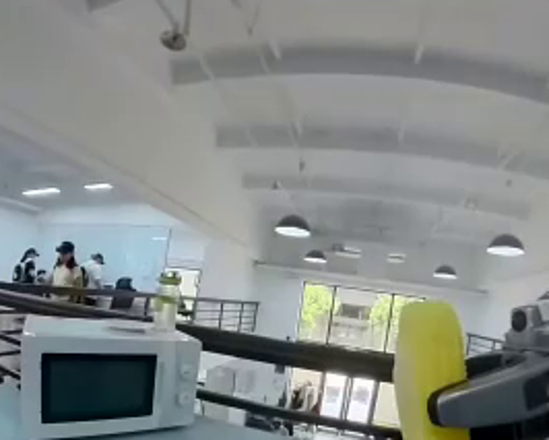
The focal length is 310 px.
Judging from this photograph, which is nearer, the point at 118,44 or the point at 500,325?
the point at 118,44

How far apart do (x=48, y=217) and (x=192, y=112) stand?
414.0 centimetres

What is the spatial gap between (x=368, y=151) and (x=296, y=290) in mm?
3206

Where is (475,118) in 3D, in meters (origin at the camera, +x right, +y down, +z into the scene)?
(2.492, -1.404, 3.705)

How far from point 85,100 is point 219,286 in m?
4.048

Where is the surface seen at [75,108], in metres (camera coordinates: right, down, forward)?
(-1.770, -1.111, 2.651)

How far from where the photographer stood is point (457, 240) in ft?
20.277

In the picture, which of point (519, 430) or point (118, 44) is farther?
point (118, 44)

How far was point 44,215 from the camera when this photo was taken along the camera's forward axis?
6.071 m

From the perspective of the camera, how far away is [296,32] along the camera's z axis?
3203 mm

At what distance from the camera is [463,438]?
0.494ft

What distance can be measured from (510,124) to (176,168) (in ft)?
14.403

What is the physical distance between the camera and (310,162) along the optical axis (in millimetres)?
5435

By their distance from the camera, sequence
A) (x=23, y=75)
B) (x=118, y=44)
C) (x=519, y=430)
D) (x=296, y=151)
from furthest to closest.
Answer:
(x=296, y=151)
(x=118, y=44)
(x=23, y=75)
(x=519, y=430)

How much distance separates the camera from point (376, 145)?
4654 mm

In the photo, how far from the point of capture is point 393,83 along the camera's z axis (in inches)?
140.27

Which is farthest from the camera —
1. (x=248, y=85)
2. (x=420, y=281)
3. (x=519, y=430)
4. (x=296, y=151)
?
(x=420, y=281)

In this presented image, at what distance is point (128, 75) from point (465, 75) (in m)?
3.534

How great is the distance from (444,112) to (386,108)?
72.1 cm

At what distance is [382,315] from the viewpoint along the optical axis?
241.65 inches

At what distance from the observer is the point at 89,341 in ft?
1.934

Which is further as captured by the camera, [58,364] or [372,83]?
[372,83]

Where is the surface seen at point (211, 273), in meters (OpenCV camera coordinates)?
(-1.198, 0.986, 5.814)
